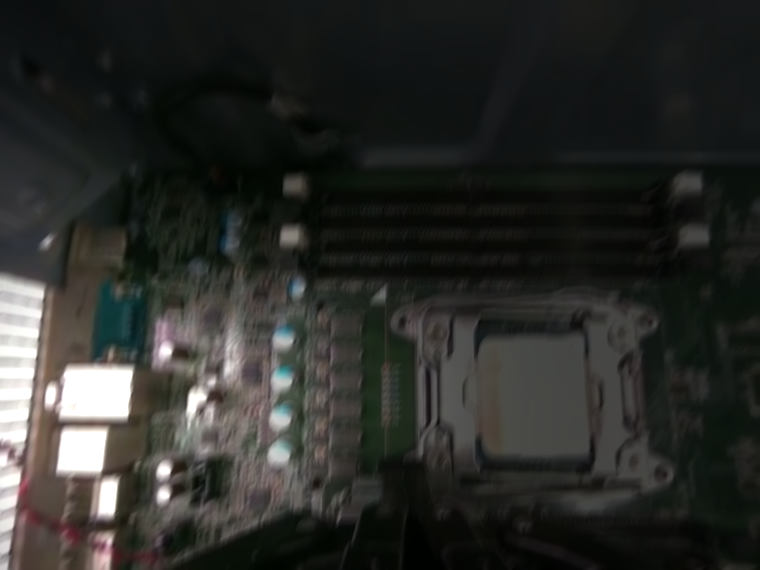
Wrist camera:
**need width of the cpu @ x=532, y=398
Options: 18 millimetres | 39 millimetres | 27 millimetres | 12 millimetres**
39 millimetres

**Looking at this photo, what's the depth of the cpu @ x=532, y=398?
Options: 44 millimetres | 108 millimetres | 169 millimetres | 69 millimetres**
169 millimetres

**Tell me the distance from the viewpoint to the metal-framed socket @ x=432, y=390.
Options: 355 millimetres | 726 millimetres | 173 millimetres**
173 millimetres

